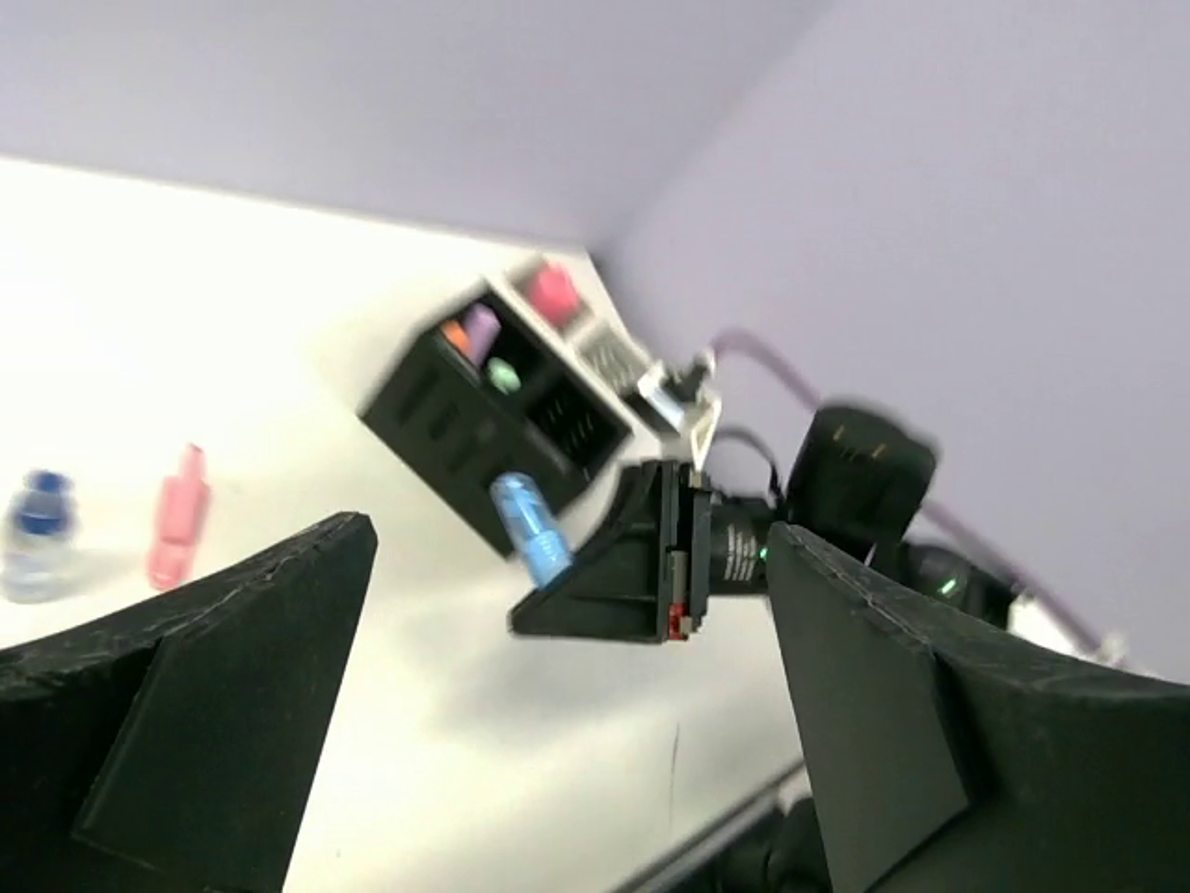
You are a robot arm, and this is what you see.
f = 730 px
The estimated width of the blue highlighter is 1.1 inches.
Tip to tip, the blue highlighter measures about 2.5 inches.
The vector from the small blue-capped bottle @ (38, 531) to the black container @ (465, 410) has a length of 11.6 inches.
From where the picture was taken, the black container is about 23.3 inches away.
